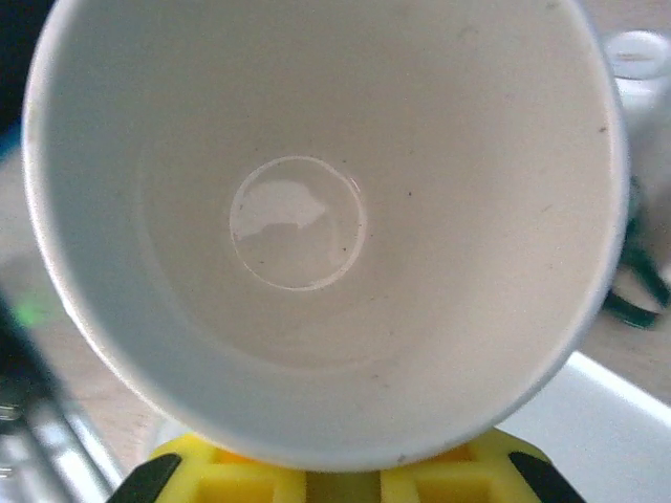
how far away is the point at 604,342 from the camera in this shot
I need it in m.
It's roughly 0.29 m from the lens.
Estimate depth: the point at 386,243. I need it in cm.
Somewhere near 12 cm.
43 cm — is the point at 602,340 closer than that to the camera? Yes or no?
yes
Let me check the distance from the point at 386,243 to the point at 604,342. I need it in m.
They're about 0.26 m apart.
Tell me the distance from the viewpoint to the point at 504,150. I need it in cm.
It's about 8 cm away.
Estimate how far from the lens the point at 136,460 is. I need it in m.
Maybe 0.33 m.
